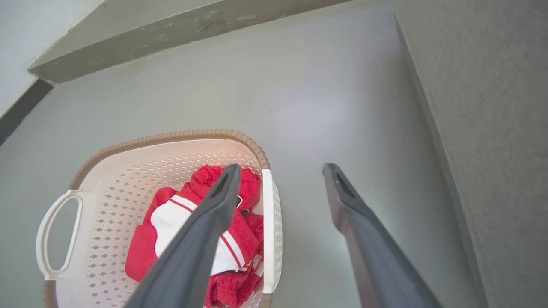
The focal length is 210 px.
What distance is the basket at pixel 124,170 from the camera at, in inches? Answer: 12.1
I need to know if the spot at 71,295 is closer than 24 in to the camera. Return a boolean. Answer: true
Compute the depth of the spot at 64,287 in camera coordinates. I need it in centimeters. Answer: 23.8
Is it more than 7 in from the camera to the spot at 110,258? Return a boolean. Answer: true
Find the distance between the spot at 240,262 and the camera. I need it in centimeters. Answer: 26.4
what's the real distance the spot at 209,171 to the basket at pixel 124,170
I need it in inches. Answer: 5.0
